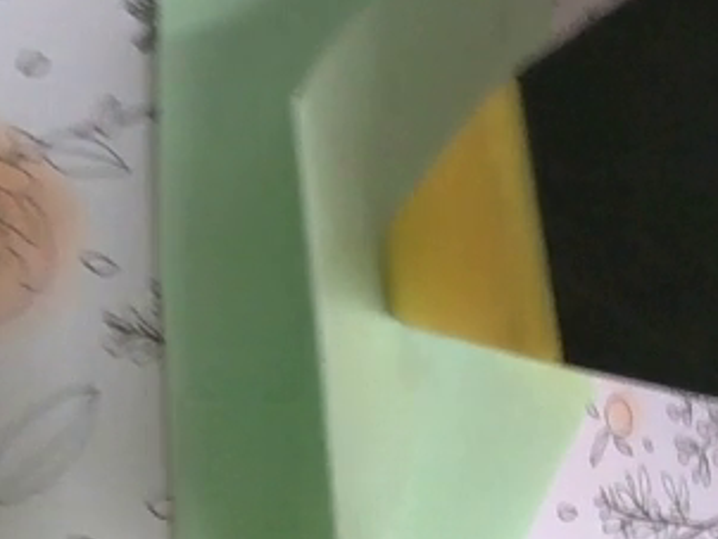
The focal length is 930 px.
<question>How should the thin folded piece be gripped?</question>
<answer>Pinch it lightly by an edge so that it doesn't get creased or crushed.</answer>
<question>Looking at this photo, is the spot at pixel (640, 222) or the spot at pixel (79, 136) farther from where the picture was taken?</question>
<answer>the spot at pixel (79, 136)</answer>
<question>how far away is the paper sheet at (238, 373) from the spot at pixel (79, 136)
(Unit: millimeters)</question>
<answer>approx. 43 mm</answer>
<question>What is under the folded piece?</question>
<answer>A surface with a plant pattern</answer>
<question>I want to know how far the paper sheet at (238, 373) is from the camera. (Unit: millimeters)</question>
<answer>approx. 150 mm</answer>
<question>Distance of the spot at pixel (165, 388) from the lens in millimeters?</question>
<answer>approx. 142 mm</answer>
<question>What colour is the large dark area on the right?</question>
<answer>Black</answer>
